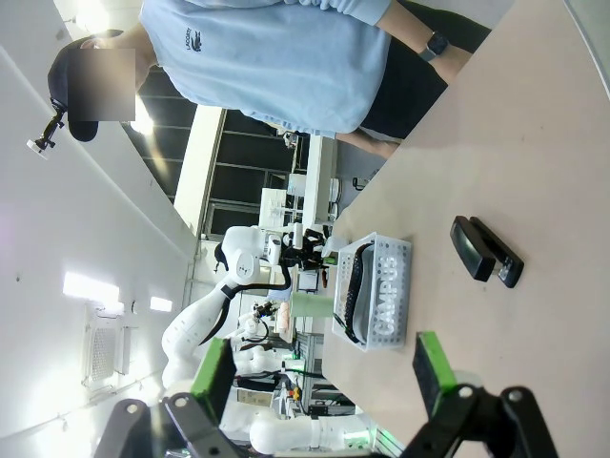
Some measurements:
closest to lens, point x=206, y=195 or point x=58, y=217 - point x=58, y=217
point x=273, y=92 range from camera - 0.7 m
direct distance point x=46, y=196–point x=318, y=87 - 2.2 m
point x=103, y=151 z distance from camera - 2.6 m
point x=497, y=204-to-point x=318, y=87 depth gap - 0.3 m
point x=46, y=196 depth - 1.9 m
